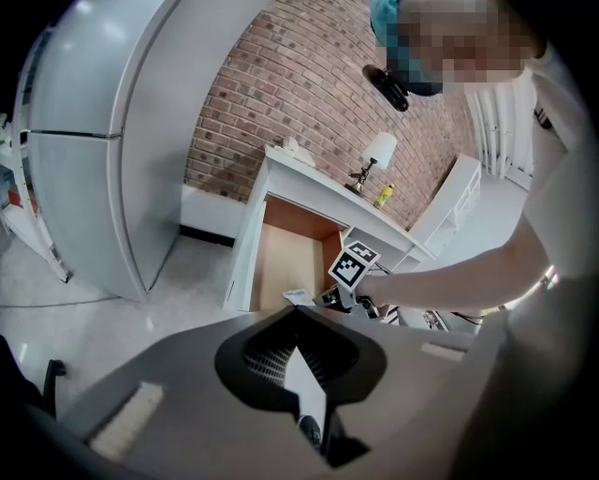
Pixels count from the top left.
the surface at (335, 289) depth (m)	0.30
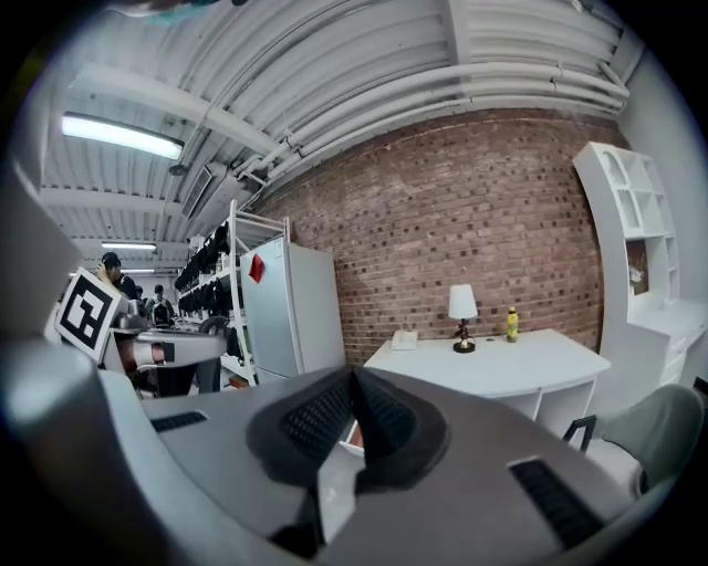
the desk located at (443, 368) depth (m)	0.72
